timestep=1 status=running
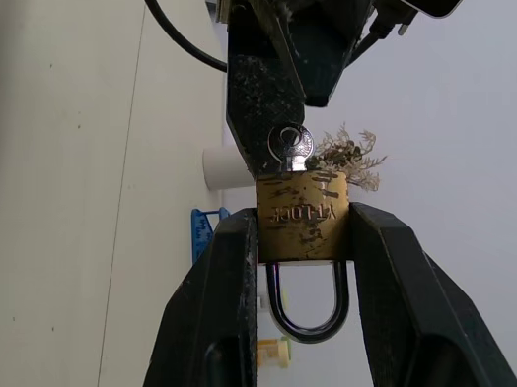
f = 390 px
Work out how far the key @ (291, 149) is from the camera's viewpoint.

Approximately 0.113 metres.

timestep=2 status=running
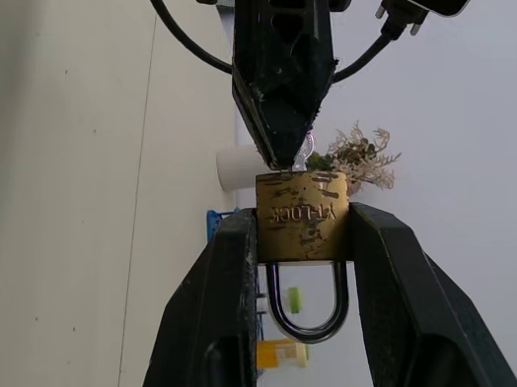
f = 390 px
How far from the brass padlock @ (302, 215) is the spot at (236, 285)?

Approximately 0.034 metres.

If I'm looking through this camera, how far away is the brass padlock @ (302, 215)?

Approximately 0.097 metres.

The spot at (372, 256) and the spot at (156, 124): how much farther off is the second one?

Approximately 0.328 metres.

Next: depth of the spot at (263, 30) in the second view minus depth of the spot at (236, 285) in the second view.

Approximately 0.029 metres.

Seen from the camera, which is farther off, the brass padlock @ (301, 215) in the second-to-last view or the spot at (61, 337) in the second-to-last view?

The spot at (61, 337) in the second-to-last view.

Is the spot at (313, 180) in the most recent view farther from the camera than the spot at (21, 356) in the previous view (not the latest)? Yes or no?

No.

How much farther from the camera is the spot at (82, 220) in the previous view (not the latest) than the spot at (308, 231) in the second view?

0.182 metres.

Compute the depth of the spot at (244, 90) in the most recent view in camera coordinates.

Approximately 0.105 metres.

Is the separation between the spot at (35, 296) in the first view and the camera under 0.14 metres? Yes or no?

No.

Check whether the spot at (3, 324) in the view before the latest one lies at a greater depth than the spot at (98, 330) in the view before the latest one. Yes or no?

No.

